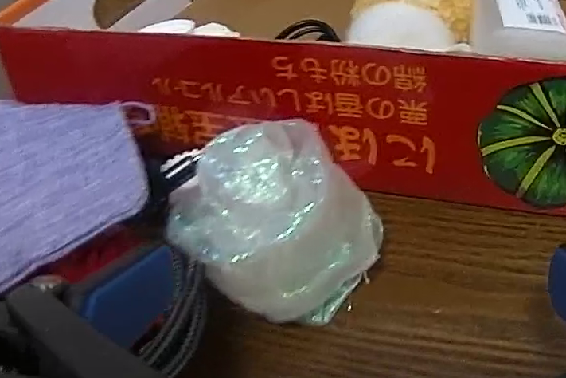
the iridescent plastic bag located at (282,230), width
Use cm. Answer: 6.6
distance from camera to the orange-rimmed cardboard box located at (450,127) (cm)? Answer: 21.5
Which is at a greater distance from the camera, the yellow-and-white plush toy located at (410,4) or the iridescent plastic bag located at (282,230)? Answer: yellow-and-white plush toy
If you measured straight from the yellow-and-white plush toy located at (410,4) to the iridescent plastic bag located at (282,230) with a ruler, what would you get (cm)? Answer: 14.9
